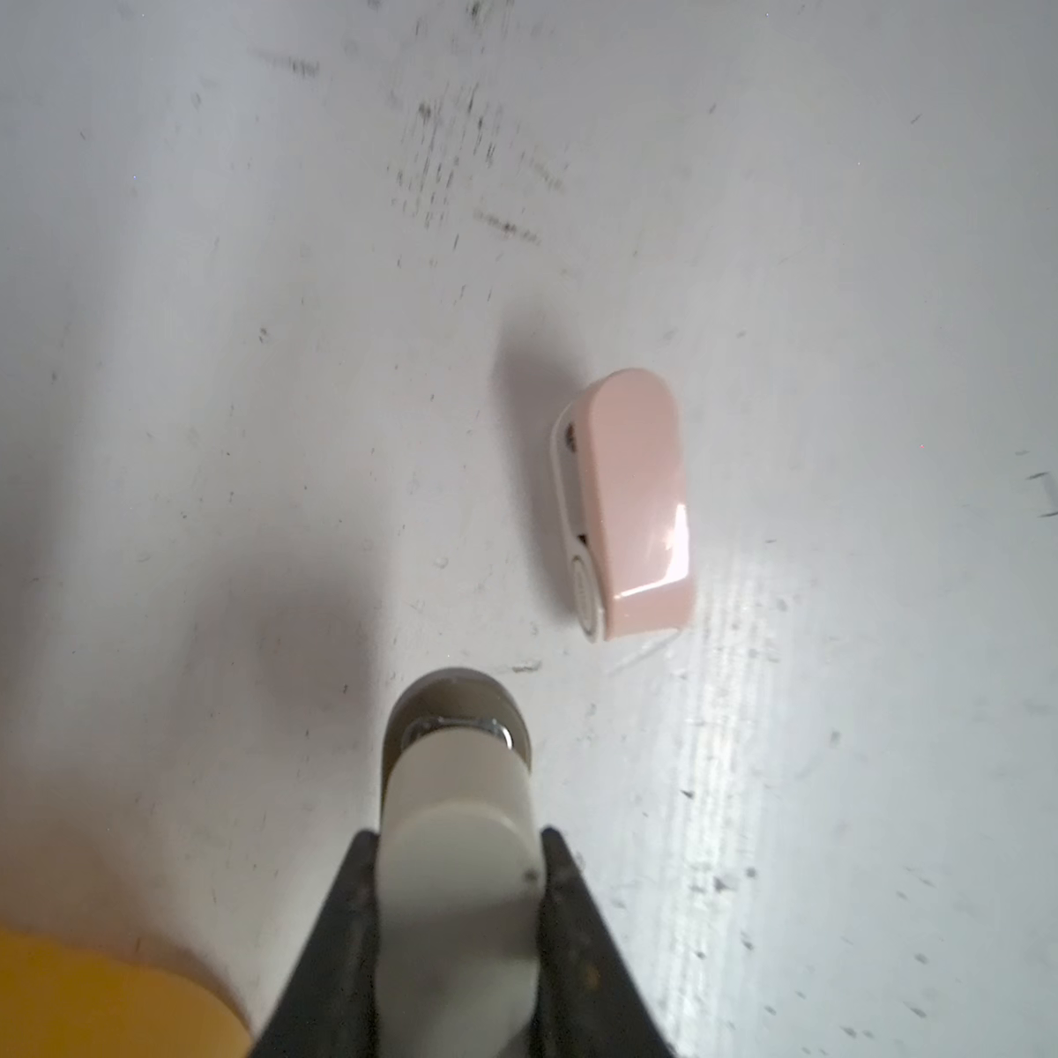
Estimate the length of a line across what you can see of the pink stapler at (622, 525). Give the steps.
True size ≈ 6.1 cm
Edges: (608, 376), (633, 634)
Size in the image = √((633 − 608)² + (634 − 376)²) = 259 px
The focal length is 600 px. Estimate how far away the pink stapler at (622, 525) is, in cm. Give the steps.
Depth = focal length × true size / size in the image = 600 × 6.1 / 259 = 14.1 cm
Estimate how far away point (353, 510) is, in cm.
17.8
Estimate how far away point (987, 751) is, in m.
0.177
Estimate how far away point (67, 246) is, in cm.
18.3
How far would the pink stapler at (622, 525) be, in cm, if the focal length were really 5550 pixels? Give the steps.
Depth = focal length × true size / size in the image = 5550 × 6.1 / 259 = 130.7 cm
